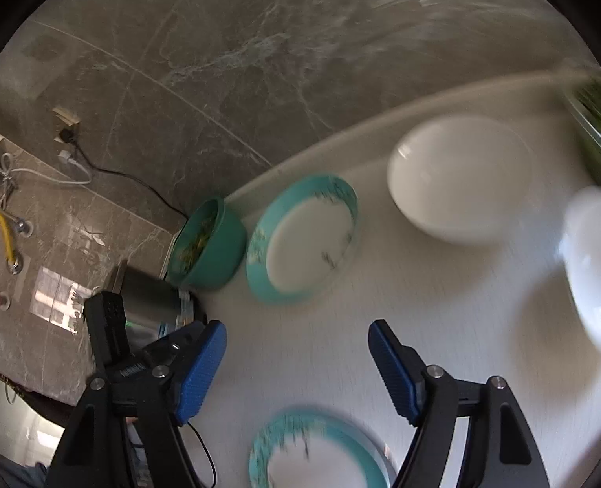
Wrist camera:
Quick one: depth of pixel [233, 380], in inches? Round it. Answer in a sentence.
The estimated depth of pixel [233, 380] from the camera is 15 inches.
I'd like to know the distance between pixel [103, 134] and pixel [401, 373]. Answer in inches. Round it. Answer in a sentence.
Measured point to point, pixel [103, 134] and pixel [401, 373] are 24 inches apart.
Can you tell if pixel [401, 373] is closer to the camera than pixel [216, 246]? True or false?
true
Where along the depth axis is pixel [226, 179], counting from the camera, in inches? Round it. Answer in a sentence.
The distance from the camera to pixel [226, 179] is 20 inches.
